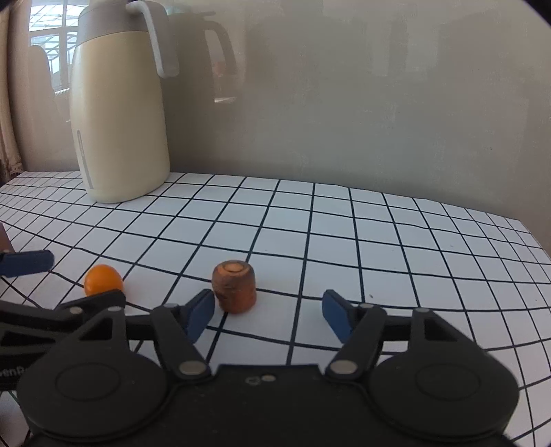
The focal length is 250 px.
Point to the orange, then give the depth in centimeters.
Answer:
(103, 280), 15.0 centimeters

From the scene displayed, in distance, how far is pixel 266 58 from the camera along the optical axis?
0.932ft

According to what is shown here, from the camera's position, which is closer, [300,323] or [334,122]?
[300,323]

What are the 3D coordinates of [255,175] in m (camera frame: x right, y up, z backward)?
(-0.020, 0.088, -0.379)

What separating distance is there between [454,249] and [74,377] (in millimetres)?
314

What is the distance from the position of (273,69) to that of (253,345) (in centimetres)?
32.0

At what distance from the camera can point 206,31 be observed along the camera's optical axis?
0.886 feet

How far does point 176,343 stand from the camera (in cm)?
6.7

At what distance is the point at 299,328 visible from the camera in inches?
6.29

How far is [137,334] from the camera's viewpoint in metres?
0.08

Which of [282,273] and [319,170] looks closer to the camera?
[282,273]

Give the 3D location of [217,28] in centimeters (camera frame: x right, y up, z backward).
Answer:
(-7.0, 28.4, -26.6)

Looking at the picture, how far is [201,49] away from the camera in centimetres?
28.6

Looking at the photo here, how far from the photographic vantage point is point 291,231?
24.9 cm

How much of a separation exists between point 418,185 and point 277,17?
0.31 m

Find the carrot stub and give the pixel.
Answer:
(234, 286)

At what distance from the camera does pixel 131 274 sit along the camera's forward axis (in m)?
0.19

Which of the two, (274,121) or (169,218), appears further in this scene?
(274,121)

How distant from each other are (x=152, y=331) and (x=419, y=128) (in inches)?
14.68
